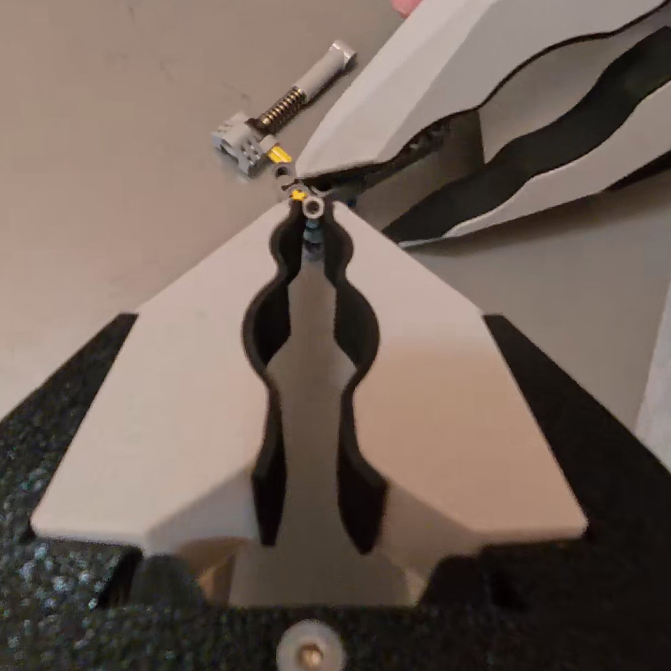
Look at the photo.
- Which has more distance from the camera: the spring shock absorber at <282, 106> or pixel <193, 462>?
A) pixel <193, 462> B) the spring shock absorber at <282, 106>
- B)
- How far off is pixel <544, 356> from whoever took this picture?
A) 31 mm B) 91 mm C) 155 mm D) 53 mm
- B)
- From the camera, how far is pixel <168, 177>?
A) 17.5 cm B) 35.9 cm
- A)
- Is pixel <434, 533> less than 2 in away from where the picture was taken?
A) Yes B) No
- B)
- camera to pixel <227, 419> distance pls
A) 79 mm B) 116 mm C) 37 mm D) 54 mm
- A)
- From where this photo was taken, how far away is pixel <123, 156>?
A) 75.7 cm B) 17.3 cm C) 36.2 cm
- B)
